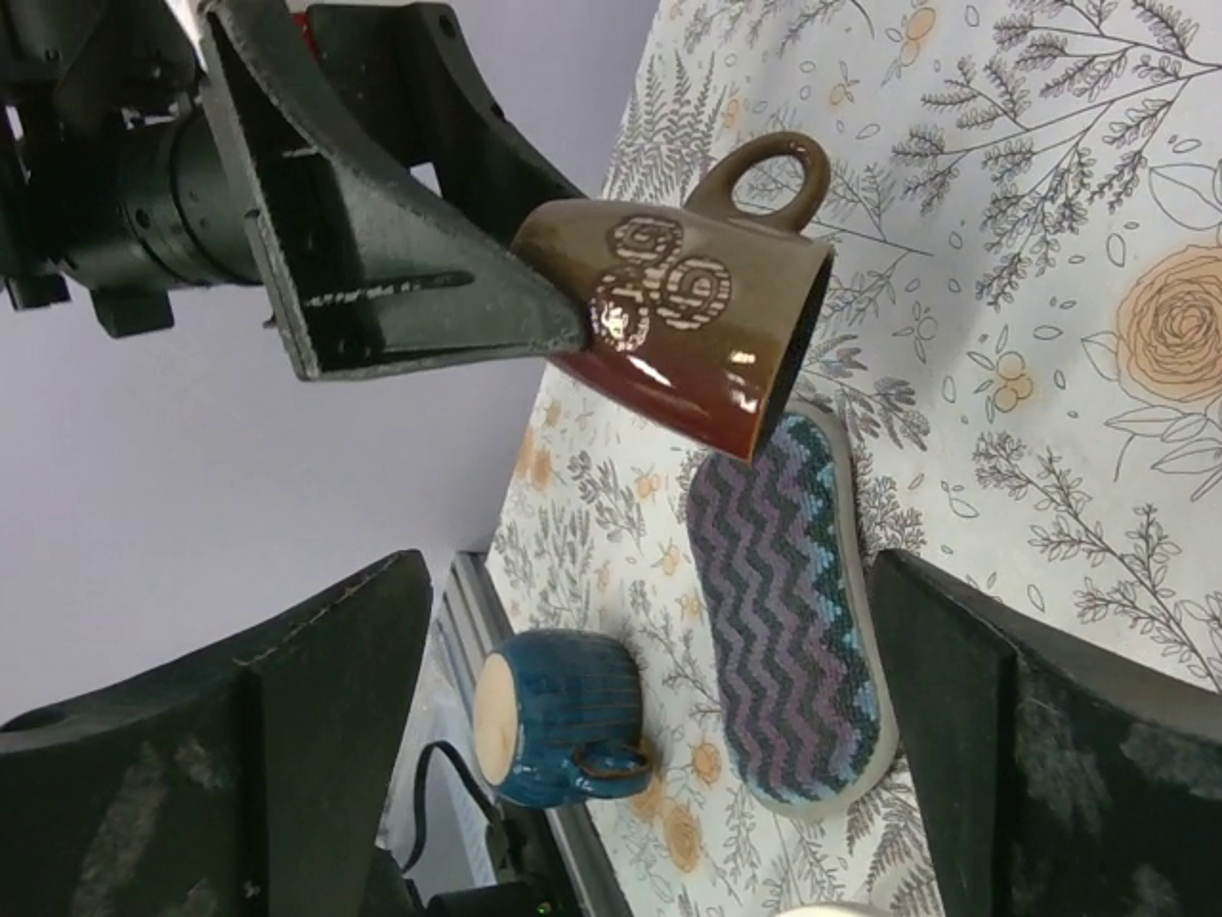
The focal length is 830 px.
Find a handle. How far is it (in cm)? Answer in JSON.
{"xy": [789, 144], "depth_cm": 23.9}
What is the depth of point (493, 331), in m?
0.23
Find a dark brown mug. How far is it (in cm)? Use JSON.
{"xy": [697, 281], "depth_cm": 21.6}
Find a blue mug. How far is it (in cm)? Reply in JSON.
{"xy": [558, 717], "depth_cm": 38.1}
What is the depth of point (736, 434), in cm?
22.3
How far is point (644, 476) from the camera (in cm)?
42.8
